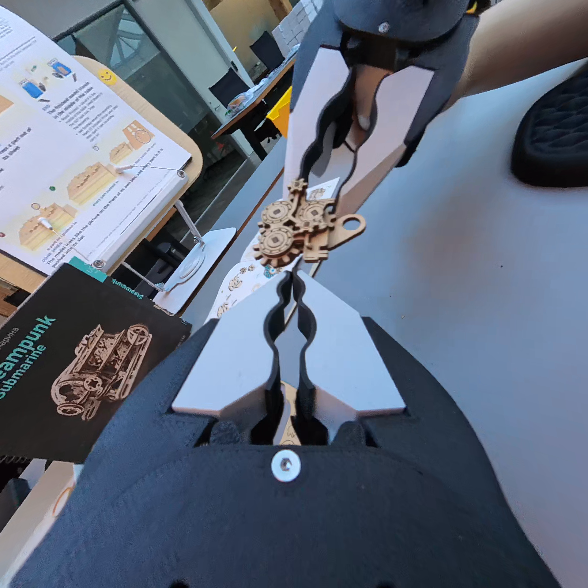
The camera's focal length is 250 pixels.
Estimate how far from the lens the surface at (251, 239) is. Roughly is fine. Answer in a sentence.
From the viewpoint of this photo, the surface at (251, 239) is 45 cm away.
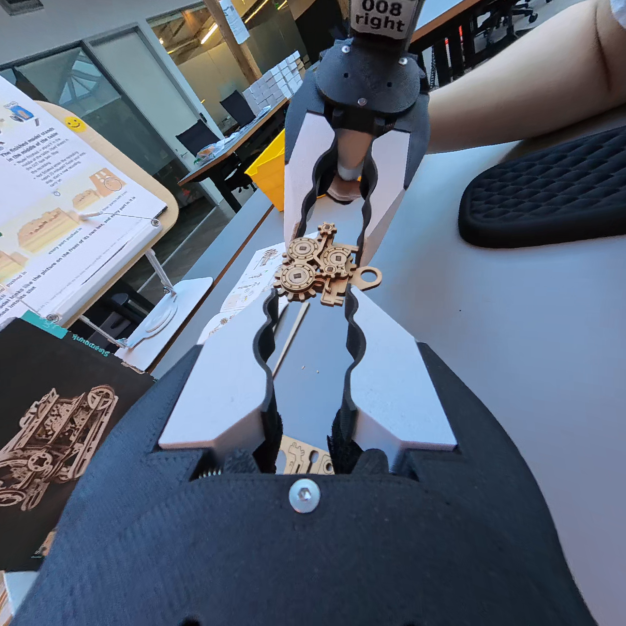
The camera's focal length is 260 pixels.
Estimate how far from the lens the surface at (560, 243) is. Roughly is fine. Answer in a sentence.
From the viewpoint of this photo, the surface at (560, 243) is 21 cm away.
